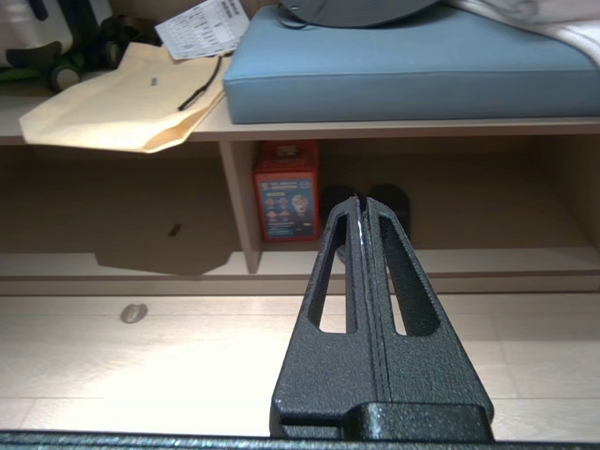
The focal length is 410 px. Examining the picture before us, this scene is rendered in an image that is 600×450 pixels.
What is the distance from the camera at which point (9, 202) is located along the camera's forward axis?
3.878 feet

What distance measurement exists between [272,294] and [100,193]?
23.74 inches

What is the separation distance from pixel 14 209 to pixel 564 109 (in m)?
1.332

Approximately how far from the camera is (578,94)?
2.060ft

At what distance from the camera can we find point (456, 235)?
0.960m

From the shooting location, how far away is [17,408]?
31.39 inches

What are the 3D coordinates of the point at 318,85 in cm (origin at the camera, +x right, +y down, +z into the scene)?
(3.1, -22.4, 65.0)

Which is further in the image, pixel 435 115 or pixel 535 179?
pixel 535 179

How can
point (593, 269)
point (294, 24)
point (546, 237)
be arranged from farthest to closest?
point (546, 237) > point (593, 269) > point (294, 24)

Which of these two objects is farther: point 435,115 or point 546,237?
point 546,237

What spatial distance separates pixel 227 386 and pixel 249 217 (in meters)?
0.336

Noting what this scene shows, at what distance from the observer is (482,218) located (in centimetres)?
99.7

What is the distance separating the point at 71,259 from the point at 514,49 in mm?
1030

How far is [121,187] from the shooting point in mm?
1198

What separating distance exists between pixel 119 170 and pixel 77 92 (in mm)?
483

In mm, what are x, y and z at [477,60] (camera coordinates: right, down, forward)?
(283, -262, 631)

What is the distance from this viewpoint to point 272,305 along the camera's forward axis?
0.937 metres

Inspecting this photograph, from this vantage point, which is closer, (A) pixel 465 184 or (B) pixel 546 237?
(B) pixel 546 237

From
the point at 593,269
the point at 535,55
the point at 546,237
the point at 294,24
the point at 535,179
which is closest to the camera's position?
the point at 535,55

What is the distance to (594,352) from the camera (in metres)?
0.779

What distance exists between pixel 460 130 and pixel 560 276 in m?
0.460

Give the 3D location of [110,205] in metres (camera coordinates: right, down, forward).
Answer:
(-0.516, -0.054, 1.142)

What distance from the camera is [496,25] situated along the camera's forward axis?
2.377 feet
